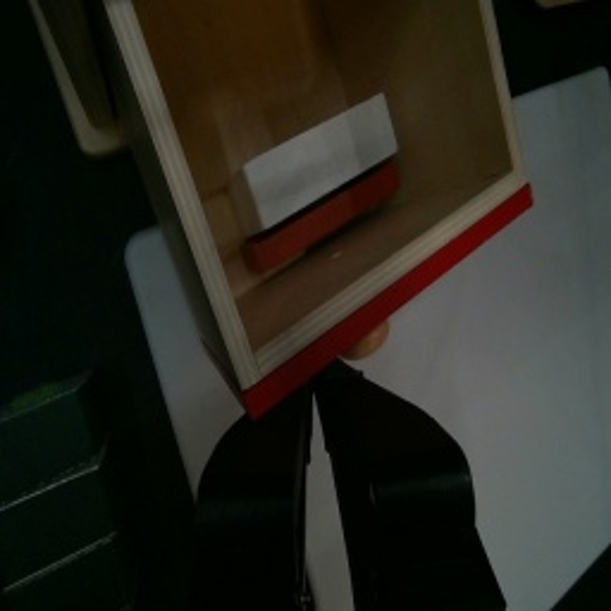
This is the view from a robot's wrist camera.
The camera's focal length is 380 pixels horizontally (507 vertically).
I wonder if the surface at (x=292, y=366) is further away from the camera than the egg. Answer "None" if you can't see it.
None
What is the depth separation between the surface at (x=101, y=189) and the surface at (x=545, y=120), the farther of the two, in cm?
Roughly 10.2 cm.
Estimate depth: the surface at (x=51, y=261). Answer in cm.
Roughly 15.6 cm.
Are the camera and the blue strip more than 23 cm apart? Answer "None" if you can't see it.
None
